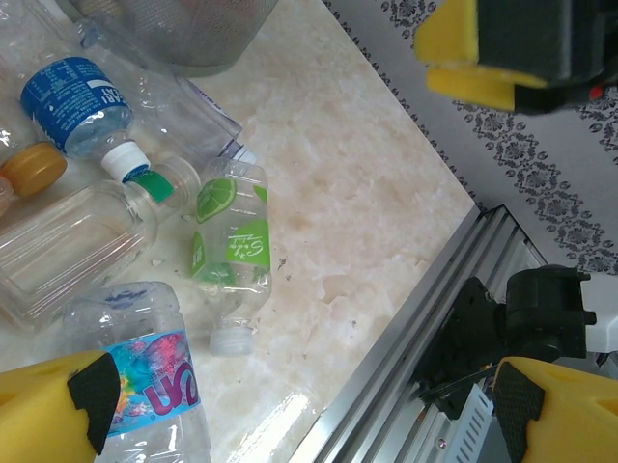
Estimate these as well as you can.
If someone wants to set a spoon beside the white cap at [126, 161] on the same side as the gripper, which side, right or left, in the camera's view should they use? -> Right.
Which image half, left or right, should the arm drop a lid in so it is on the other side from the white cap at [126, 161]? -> Right.
